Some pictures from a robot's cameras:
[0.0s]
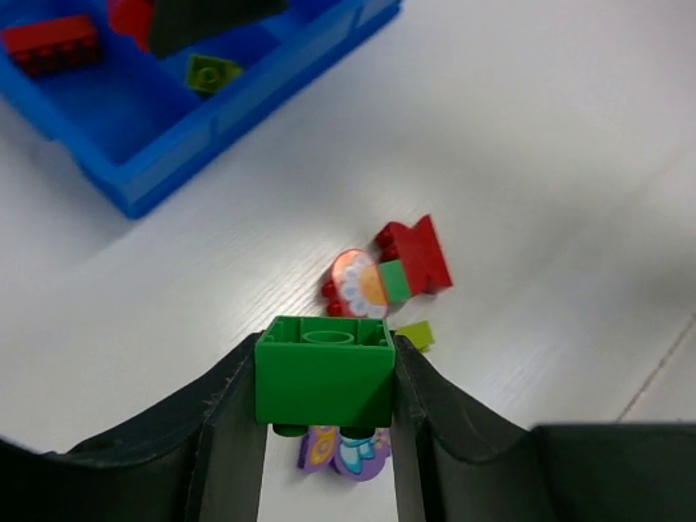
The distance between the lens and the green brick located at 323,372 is 12.1 centimeters.
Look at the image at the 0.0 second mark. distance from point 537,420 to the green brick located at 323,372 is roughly 37.3 centimeters
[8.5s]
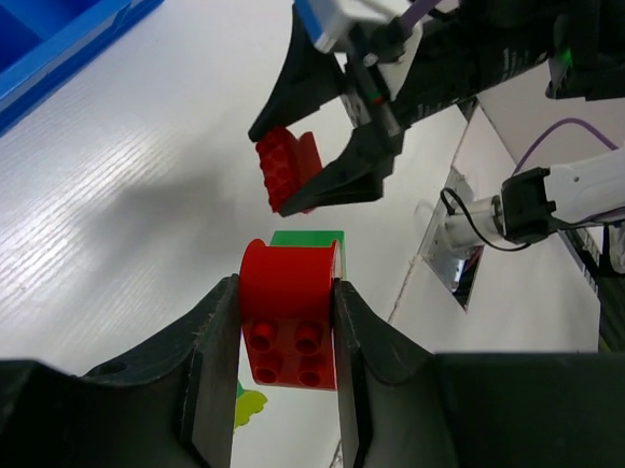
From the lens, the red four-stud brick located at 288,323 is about 14.3 centimeters away.
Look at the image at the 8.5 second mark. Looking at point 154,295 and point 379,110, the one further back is point 154,295.
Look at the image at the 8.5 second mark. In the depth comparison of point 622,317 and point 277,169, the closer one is point 277,169.
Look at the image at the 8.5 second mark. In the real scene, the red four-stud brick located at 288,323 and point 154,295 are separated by 23.2 centimeters, point to point.
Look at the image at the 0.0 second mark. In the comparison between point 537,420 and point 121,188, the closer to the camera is point 121,188.
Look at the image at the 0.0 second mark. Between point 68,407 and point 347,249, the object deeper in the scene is point 347,249.
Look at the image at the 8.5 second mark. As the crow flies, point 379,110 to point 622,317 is 444.8 centimeters.
